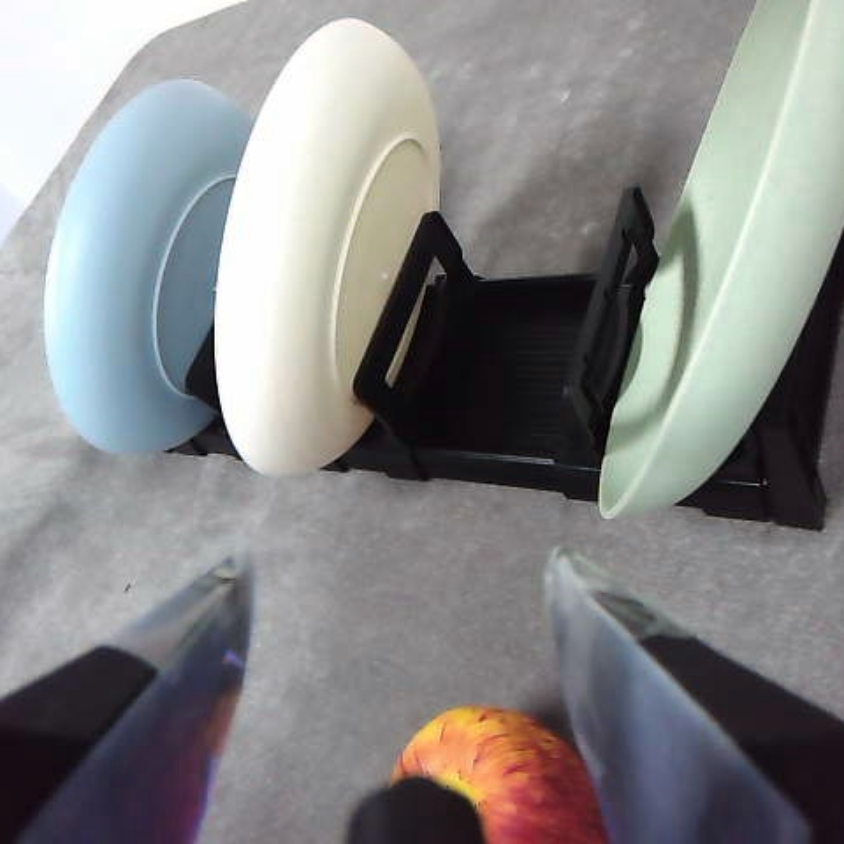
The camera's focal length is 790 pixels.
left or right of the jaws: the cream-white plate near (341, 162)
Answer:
left
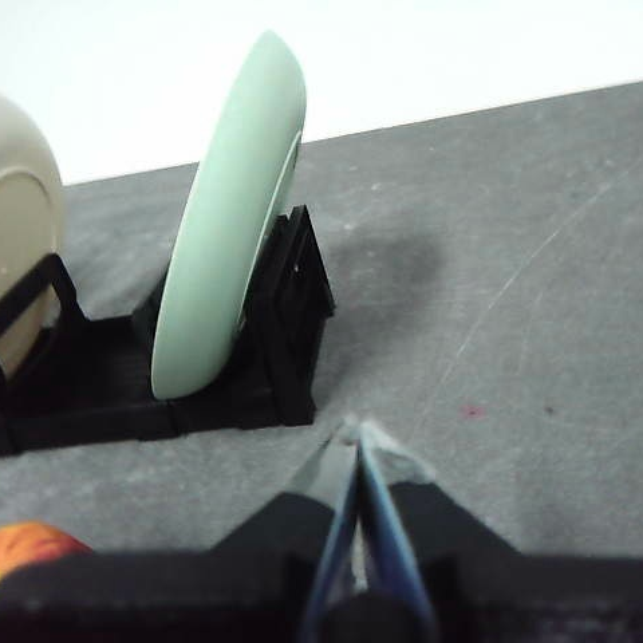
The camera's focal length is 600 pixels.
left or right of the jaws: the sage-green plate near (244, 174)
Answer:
left
